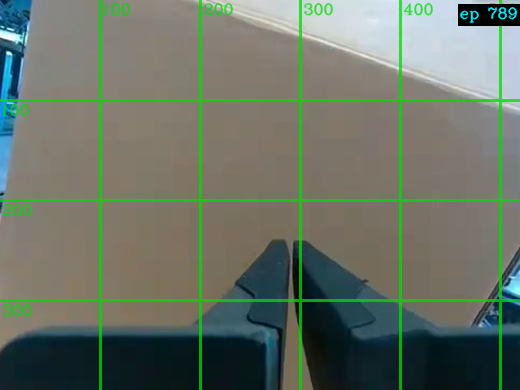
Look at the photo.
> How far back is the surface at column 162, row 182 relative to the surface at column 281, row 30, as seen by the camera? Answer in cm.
That's about 2.3 cm.
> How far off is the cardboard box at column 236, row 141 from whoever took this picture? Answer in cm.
The camera is 14.4 cm from the cardboard box at column 236, row 141.
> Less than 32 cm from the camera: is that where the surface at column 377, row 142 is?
Yes.
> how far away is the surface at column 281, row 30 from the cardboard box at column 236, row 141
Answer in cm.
About 4.5 cm.
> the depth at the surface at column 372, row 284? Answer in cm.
It's 15.1 cm away.
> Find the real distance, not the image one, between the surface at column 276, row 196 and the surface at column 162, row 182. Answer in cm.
Best guess: 5.1 cm.
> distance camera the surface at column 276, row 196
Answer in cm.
About 14.8 cm.
